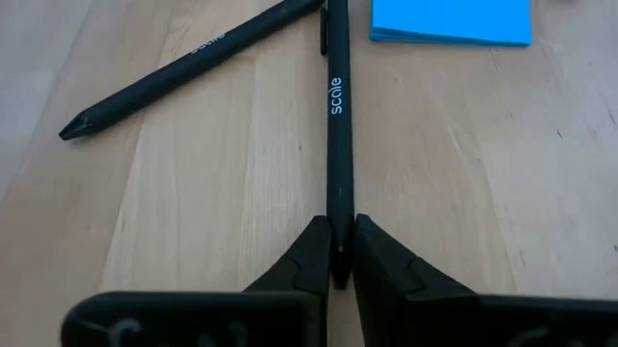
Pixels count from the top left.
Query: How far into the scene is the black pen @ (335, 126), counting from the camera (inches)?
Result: 4 inches
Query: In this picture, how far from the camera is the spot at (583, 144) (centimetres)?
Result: 11 centimetres
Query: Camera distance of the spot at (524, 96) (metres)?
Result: 0.12 metres
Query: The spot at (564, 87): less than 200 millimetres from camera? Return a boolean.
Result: True
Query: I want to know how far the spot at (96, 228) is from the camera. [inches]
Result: 4 inches
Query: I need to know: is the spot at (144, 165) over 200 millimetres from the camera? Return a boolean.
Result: False
